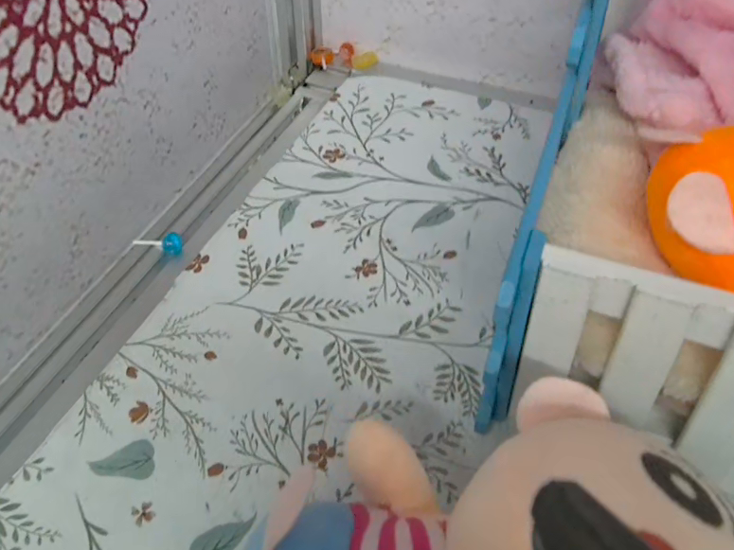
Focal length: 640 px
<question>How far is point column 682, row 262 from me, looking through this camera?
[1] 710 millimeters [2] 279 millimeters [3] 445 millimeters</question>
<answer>2</answer>
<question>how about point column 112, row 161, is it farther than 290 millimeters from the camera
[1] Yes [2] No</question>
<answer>1</answer>
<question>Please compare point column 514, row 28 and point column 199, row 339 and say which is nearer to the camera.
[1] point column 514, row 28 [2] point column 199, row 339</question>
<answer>2</answer>
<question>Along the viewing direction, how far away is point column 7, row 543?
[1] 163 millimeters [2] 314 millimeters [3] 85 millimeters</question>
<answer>3</answer>
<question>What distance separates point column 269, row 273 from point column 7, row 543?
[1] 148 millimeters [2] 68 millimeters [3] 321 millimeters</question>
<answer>3</answer>
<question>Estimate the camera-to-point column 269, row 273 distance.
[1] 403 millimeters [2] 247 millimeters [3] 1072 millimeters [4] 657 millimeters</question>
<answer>1</answer>
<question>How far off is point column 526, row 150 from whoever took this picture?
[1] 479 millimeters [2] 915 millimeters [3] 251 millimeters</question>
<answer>1</answer>
